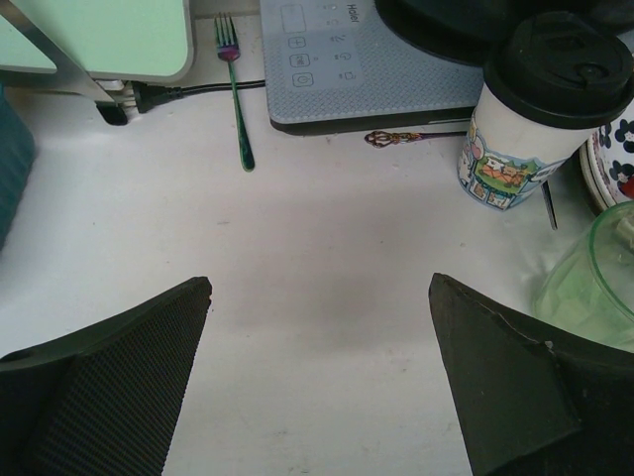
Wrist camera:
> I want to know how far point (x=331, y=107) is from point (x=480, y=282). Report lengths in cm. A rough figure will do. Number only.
18
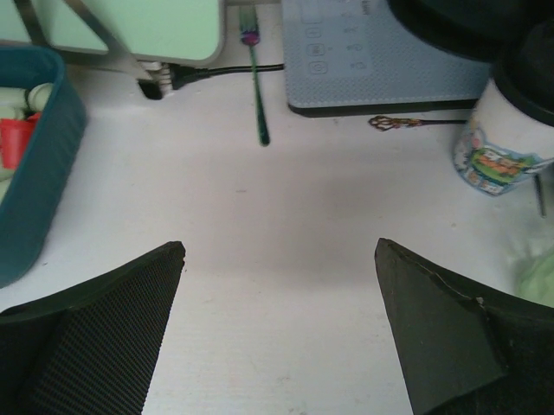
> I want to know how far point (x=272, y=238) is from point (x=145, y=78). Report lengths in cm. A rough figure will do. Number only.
23
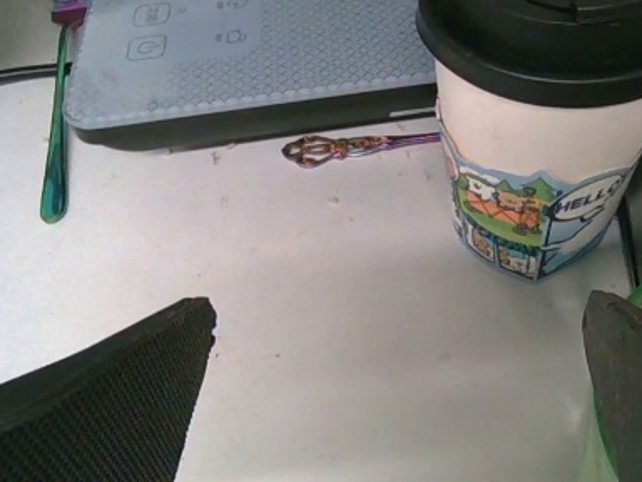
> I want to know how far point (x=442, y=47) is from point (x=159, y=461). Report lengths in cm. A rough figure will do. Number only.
13
